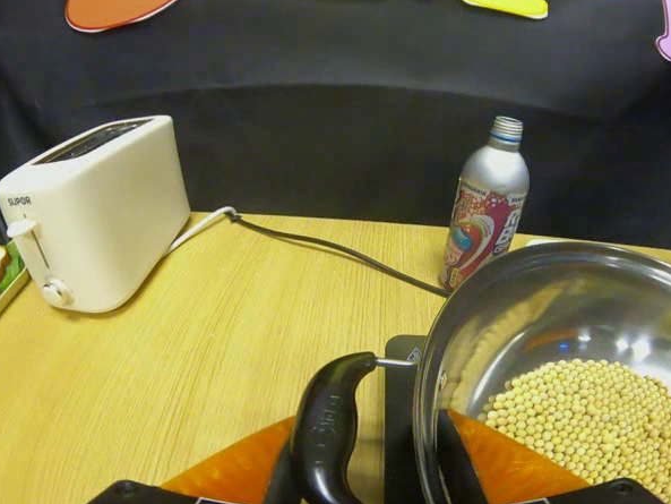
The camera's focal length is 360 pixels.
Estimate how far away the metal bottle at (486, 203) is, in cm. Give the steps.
Physical span: about 5.2 cm
Edges: (456, 198), (522, 211)
Apparent span = sqrt((522 - 456)^2 + (211 - 198)^2) = 67 px
Distance from the camera = focal length * physical span / apparent span = 360 * 5.2 / 67 = 27.9 cm
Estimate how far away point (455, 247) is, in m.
0.302
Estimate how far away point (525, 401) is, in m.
0.190
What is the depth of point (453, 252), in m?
0.307
